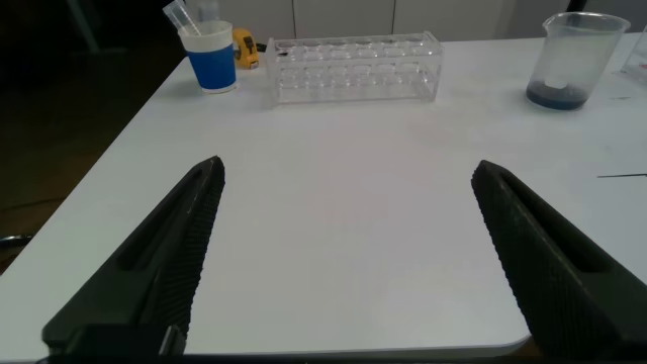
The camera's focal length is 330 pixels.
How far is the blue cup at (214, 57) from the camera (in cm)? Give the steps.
Actual size: about 6.3 cm
Edges: (192, 64), (233, 52)
Size in pixels = sqrt((233 - 192)^2 + (64 - 52)^2) = 43 px
Depth = focal length * actual size / size in pixels = 330 * 6.3 / 43 = 48.3 cm
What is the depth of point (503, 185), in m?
0.099
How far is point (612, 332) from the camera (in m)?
0.060
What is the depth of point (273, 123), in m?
0.438
